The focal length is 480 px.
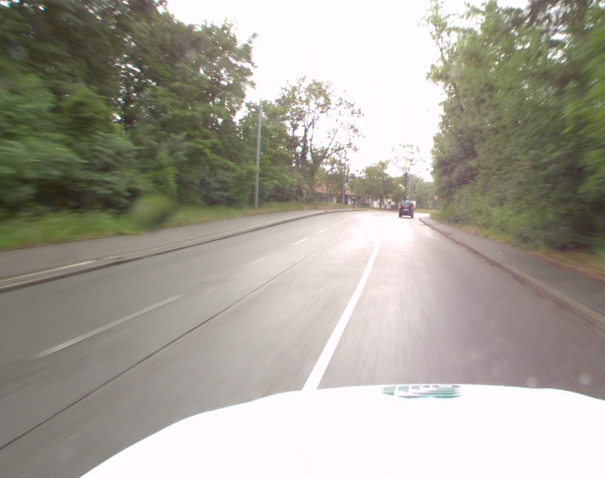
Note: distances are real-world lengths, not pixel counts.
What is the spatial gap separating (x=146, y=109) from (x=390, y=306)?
23.1 meters

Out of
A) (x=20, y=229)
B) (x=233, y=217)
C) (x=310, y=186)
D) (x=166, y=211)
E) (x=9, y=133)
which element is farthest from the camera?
(x=310, y=186)

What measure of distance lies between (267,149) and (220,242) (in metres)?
24.3

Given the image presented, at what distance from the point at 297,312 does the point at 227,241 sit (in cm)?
1174

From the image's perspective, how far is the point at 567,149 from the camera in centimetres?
993

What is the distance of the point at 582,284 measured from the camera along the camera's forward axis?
7362mm

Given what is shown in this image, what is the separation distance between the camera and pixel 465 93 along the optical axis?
42.4ft

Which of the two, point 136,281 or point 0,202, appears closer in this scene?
point 136,281

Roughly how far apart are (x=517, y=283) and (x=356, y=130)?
55744 millimetres

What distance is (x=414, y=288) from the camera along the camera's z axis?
846 cm

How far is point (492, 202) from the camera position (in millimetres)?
23780

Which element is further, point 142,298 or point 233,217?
point 233,217

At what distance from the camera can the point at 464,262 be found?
11706 mm

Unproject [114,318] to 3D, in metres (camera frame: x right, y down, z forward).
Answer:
(-2.32, 1.00, 7.13)

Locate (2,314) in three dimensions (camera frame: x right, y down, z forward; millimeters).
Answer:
(-3876, 961, 7717)

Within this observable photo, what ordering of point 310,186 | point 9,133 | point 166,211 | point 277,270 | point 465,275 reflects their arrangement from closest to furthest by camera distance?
point 465,275 < point 277,270 < point 9,133 < point 166,211 < point 310,186

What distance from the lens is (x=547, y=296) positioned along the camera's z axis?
713 cm

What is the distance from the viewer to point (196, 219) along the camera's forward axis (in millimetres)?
25280

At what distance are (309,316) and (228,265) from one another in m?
5.78

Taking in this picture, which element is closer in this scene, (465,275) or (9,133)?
(465,275)

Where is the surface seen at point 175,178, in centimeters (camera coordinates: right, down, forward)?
(-649, -333, 2822)

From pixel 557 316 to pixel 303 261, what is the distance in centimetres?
749

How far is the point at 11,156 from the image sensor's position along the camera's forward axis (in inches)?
596
